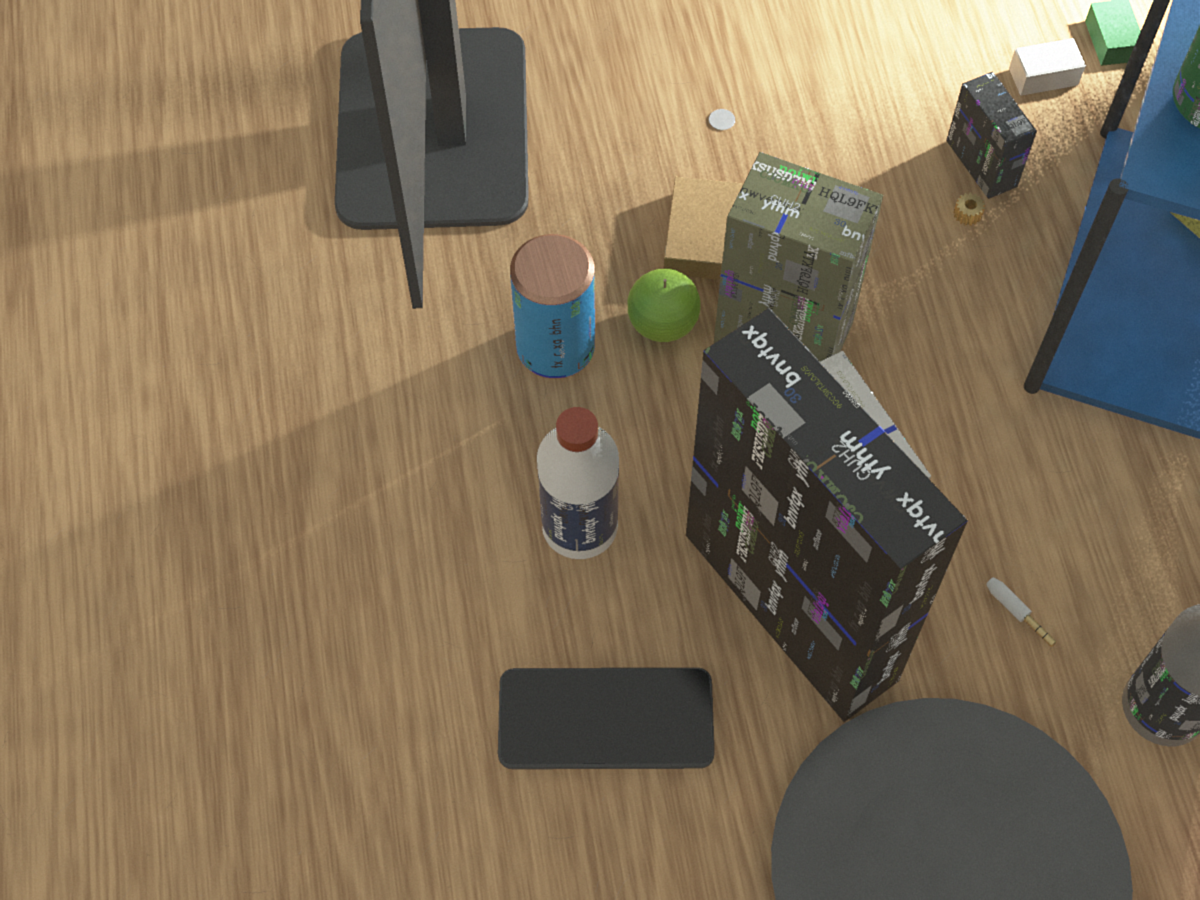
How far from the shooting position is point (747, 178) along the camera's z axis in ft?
4.30

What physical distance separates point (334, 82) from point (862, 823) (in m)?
0.82

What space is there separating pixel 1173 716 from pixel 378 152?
816 millimetres

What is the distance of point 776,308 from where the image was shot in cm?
137.1

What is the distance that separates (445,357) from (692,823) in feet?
1.45

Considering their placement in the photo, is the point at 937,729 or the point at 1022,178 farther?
the point at 1022,178

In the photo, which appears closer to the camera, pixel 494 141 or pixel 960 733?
pixel 960 733

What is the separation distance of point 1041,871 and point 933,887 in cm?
7.9

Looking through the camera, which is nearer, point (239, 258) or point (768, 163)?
point (768, 163)

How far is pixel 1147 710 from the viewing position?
4.146 ft

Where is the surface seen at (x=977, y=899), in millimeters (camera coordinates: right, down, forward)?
(269, 321, 1235)

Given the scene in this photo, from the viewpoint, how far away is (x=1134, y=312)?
145.8 cm

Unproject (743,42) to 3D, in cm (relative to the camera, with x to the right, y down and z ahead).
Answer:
(13.3, -37.9, 161.0)

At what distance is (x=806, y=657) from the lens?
129.0 centimetres

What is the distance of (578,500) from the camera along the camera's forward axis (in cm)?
127.2

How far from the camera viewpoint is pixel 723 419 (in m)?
1.16

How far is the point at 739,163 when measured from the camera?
5.069 feet
